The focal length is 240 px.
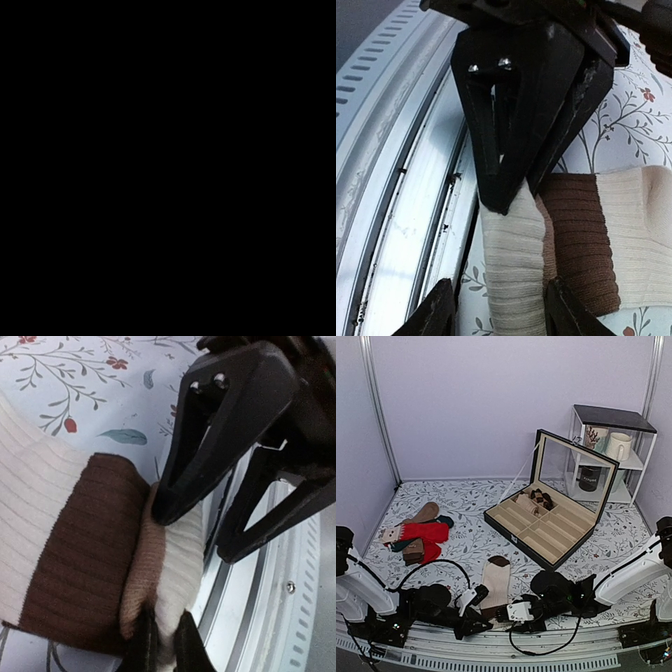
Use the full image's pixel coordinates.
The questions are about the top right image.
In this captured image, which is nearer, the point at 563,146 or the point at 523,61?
the point at 523,61

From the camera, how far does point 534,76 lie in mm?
76

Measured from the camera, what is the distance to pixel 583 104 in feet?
0.310

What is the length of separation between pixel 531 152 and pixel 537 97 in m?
0.022

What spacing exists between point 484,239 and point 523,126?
2.08 inches

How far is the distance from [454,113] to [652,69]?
0.232m

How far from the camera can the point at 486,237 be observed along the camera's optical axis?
102 millimetres

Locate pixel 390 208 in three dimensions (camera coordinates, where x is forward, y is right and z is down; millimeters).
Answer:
(113, -58, 21)

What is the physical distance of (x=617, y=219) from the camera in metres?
0.127

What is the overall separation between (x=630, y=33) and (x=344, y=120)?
0.337m

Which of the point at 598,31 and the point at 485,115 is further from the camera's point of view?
the point at 485,115

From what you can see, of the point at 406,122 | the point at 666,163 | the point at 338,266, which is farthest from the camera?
the point at 666,163

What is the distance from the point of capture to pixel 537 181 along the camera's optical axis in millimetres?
106

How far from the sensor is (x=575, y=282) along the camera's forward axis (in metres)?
0.098

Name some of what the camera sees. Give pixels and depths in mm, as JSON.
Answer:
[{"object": "small cream roll", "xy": [514, 259], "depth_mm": 94}]

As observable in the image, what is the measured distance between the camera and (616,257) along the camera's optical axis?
0.385 ft

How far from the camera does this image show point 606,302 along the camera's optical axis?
95 millimetres

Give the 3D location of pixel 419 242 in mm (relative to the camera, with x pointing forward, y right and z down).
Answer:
(109, -41, 37)
